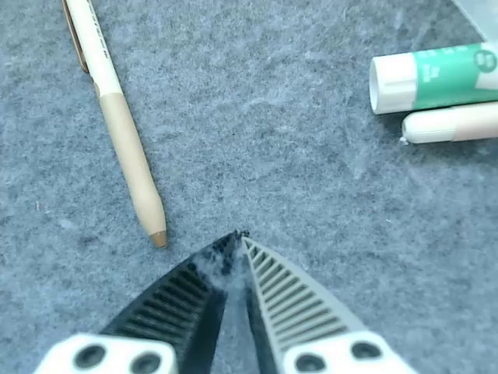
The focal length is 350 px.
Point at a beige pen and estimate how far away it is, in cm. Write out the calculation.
Location: (117, 128)
Edges: (107, 125), (132, 116)
Apparent size = √((132 - 107)² + (125 - 116)²) = 27 px
Actual size ≈ 1.1 cm
Distance = focal length × actual size / apparent size = 350 × 1.1 / 27 = 14.3 cm
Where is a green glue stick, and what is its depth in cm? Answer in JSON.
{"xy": [432, 76], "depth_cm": 11.9}
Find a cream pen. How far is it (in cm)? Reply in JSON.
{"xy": [451, 125], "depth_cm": 12.0}
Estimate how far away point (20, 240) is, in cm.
15.7
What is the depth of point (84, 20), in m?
0.15
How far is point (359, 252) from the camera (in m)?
0.12
